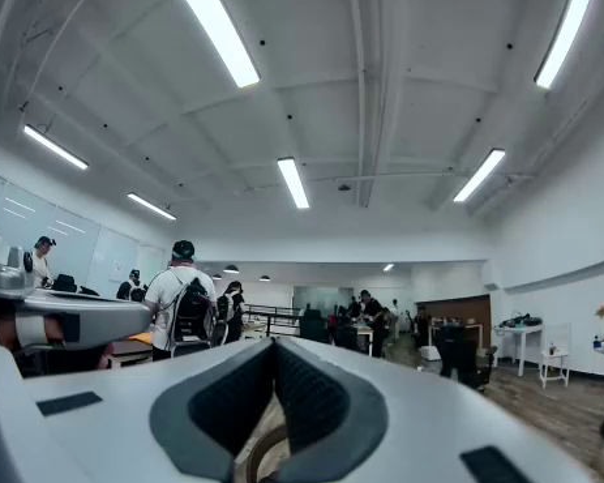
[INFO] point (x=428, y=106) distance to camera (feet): 7
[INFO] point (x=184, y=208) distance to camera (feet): 17
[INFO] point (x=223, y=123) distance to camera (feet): 9
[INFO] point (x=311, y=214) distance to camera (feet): 15
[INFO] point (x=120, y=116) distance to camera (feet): 7
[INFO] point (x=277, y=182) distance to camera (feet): 13
